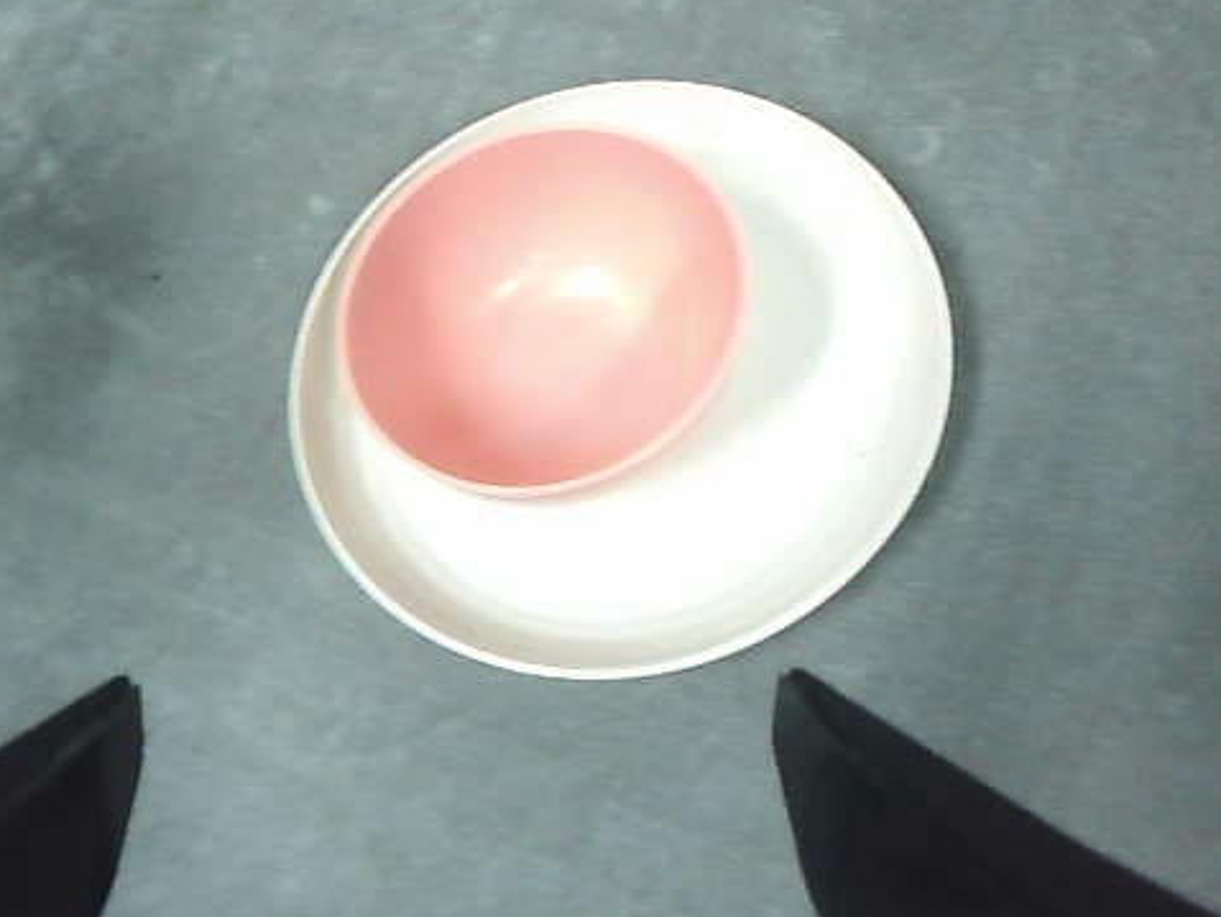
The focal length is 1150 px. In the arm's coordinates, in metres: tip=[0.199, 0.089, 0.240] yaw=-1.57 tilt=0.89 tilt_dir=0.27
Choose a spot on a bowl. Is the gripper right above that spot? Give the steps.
Bowl: at (540, 307)
Where the gripper would land: (701, 907)
Error right in the image ≈ -0.037 m
Error up in the image ≈ 0.193 m
Image right, in the arm's axes = (cos(yaw), sin(yaw)) = (cos(-1.57), sin(-1.57)) = (0.001, -1.000)
Image up, in the arm's axes = (-sin(yaw), cos(yaw)) = (1.000, 0.001)
Move = error right * image right + error up * image up = -0.037 * (0.001, -1.000) + 0.193 * (1.000, 0.001) = (0.193, 0.037) m
Goal = tip + move = (0.199, 0.089) + (0.193, 0.037) = (0.392, 0.126) m
Length of the move = sqrt(0.193^2 + 0.037^2) = 0.197 m
Lined up (within 0.02 m)? 0.197 >= 0.02, so no
